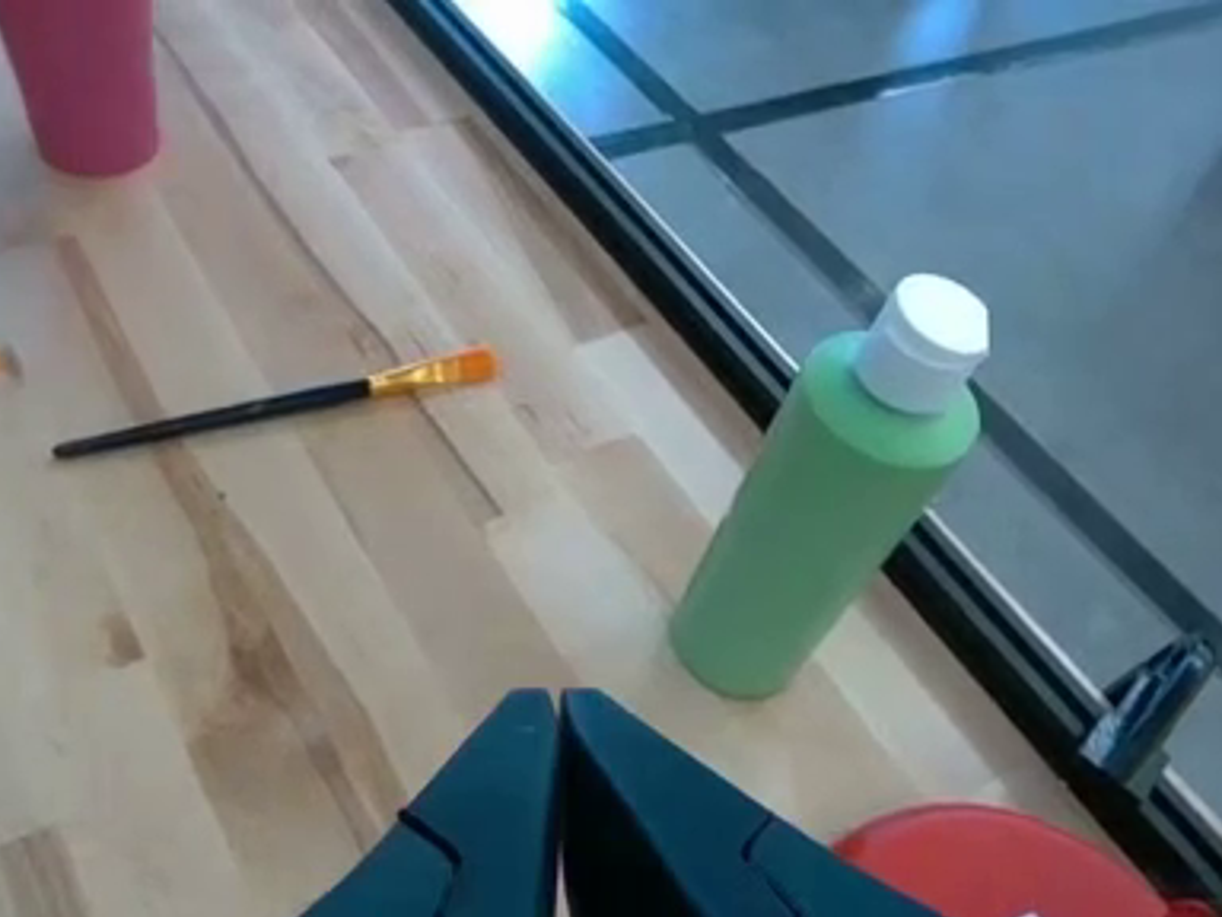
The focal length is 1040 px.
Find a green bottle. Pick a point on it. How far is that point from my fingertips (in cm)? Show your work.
Where the fingertips would meet: at (579, 743), depth ≈ 10.9 cm
Green bottle: at (876, 425), depth ≈ 26.8 cm
Forward = object depth − fingertip depth = 26.8 − 10.9 = 15.9 cm
Right of the fingertips ≈ 9.3 cm
Down from the fingertips ≈ -5.5 cm
Distance = √(forward² + right² + down²) = √(15.9² + 9.3² + (-5.5)²) = 19.2 cm
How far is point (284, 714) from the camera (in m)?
0.35
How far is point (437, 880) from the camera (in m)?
0.07
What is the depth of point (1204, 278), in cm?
198.6
